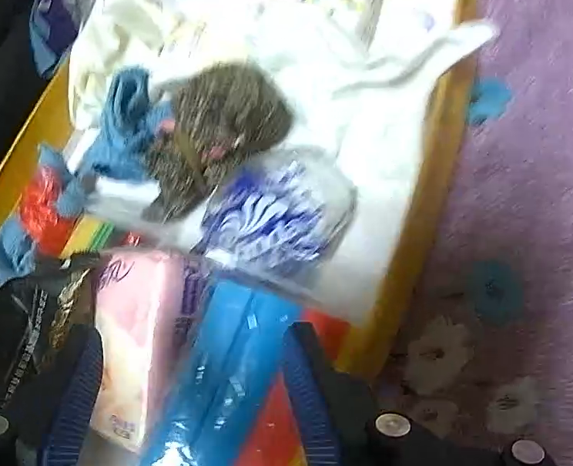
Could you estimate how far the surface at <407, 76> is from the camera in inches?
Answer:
6.1 inches.
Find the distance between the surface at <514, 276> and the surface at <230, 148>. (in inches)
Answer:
4.7 inches.
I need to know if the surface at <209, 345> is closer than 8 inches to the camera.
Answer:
Yep.
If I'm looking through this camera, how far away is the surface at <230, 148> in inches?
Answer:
7.3 inches.
